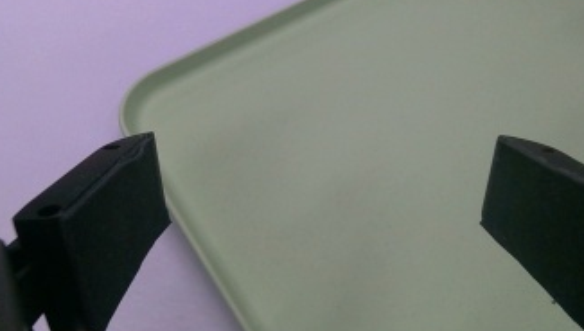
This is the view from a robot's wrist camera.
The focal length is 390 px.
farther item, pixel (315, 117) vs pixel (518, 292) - pixel (315, 117)
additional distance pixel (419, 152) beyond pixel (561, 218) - 142 mm
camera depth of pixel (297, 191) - 207 mm
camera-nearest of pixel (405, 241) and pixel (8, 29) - pixel (405, 241)
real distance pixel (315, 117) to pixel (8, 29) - 232 mm
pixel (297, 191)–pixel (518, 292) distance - 115 mm
